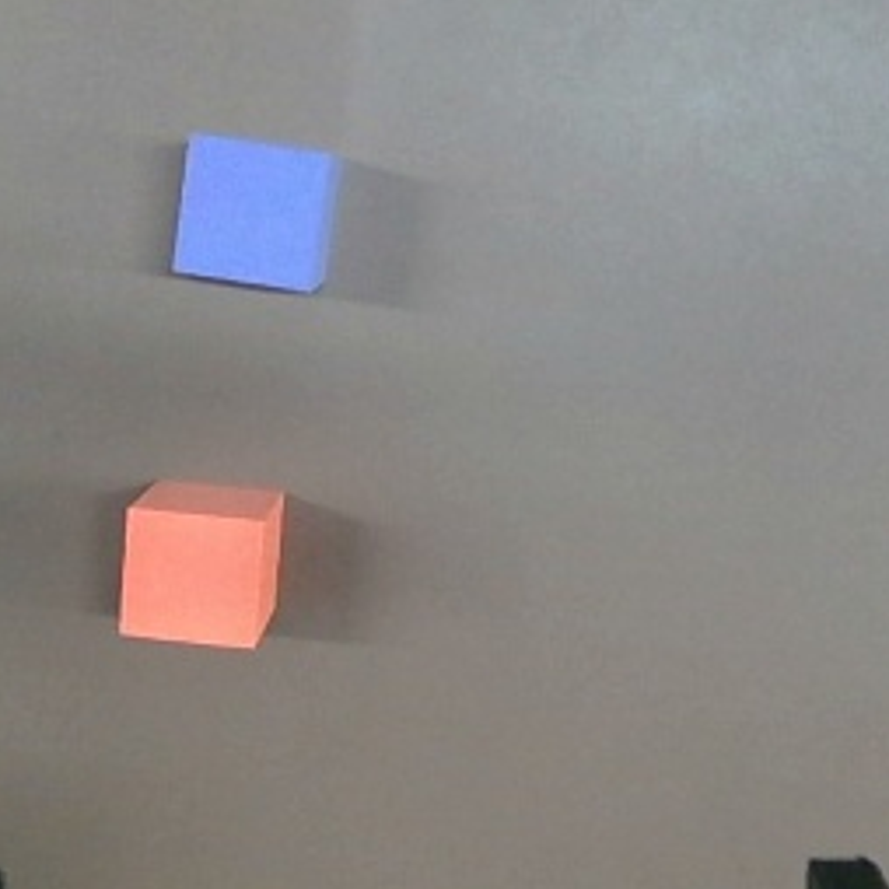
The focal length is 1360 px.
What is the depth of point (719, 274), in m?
0.646
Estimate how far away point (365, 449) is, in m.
0.661
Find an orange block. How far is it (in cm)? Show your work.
Location: (197, 582)
Edges: (122, 556), (279, 572)
Size in pixels = √((279 − 122)² + (572 − 556)²) = 158 px
Real size ≈ 7.0 cm
Depth = focal length × real size / size in pixels = 1360 × 7.0 / 158 = 60.3 cm
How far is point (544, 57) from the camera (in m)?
0.631
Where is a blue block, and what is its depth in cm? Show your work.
Location: (253, 197)
Edges: (179, 202), (331, 225)
Size in pixels = √((331 − 179)² + (225 − 202)²) = 154 px
Real size ≈ 6.6 cm
Depth = focal length × real size / size in pixels = 1360 × 6.6 / 154 = 58.3 cm
